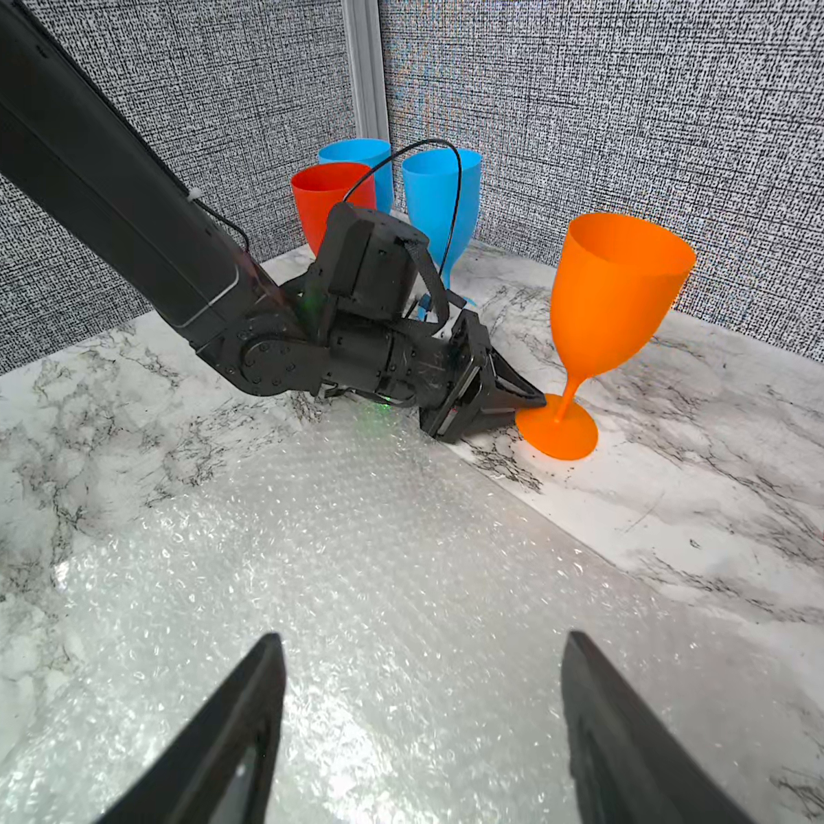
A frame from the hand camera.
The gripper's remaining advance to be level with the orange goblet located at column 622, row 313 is 217 mm.
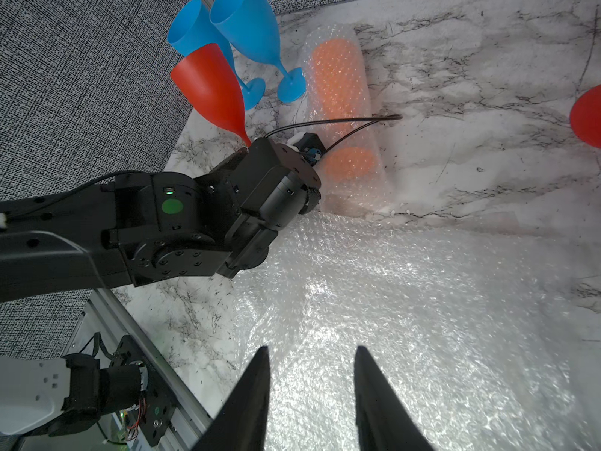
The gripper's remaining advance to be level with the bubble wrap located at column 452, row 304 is 140 mm.
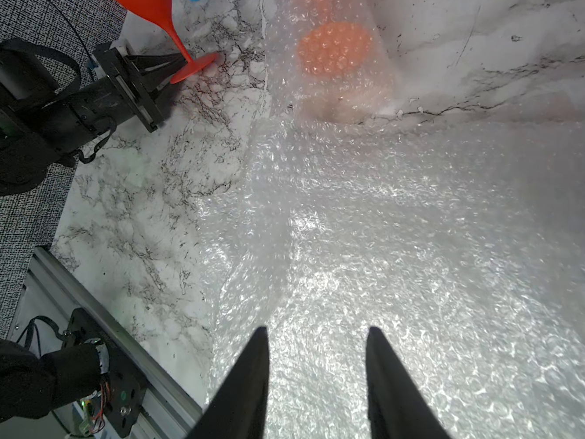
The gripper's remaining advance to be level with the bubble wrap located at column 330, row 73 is 203 mm.
